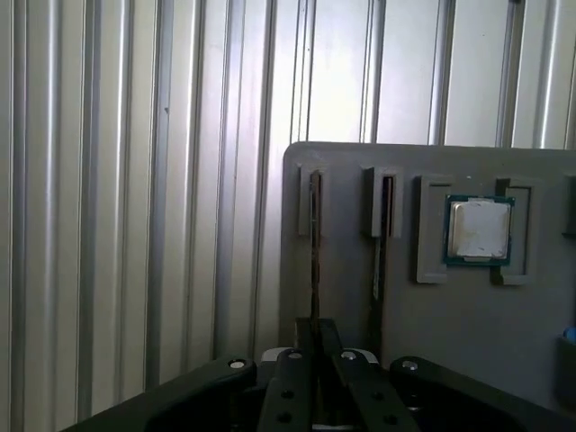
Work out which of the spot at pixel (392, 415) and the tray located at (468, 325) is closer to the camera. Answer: The spot at pixel (392, 415).
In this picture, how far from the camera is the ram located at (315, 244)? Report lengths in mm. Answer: Roughly 191 millimetres.
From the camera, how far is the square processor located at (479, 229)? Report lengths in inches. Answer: Roughly 7.3 inches.
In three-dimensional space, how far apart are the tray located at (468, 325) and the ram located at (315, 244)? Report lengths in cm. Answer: Roughly 10.1 centimetres.
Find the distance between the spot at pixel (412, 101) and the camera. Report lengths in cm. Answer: Roughly 19.9 centimetres.
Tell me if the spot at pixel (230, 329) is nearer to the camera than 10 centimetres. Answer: Nope.
